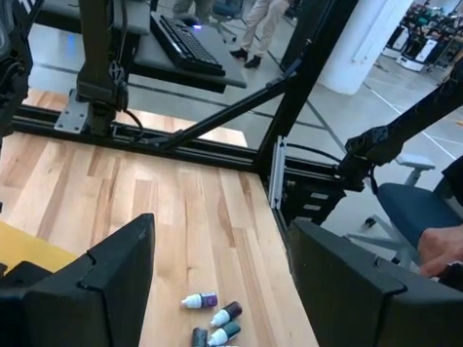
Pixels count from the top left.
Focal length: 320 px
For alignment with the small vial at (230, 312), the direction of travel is right.
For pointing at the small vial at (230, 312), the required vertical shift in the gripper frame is down.
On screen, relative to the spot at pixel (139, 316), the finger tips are higher.
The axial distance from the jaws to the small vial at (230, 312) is 0.233 m.
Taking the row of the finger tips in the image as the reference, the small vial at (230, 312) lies below it.
